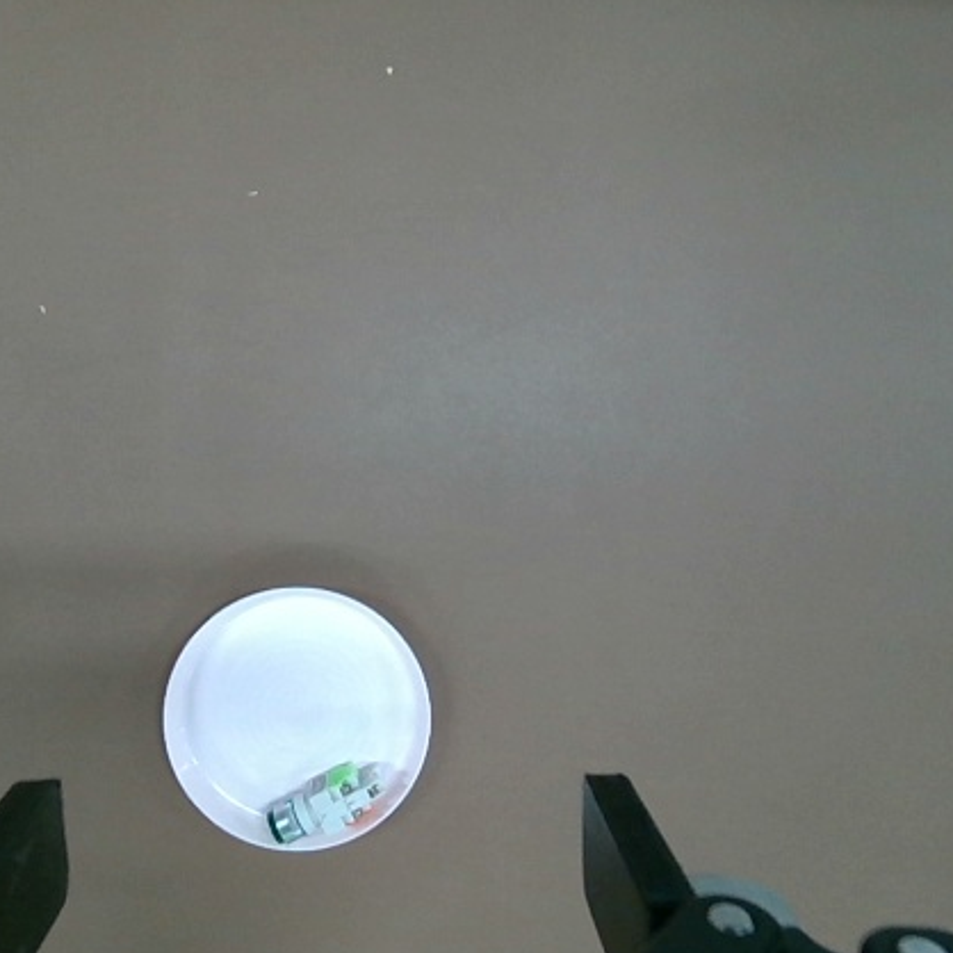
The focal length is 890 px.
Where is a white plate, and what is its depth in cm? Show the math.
Pixel: (297, 685)
Edges: (165, 719), (429, 719)
Apparent span = 429 - 165 = 264 px
Actual span ~ 18.4 cm
Depth = focal length * actual span / apparent span = 890 * 18.4 / 264 = 62.0 cm
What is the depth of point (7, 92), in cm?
61.3
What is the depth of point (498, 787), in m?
0.633
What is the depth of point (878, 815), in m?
0.640
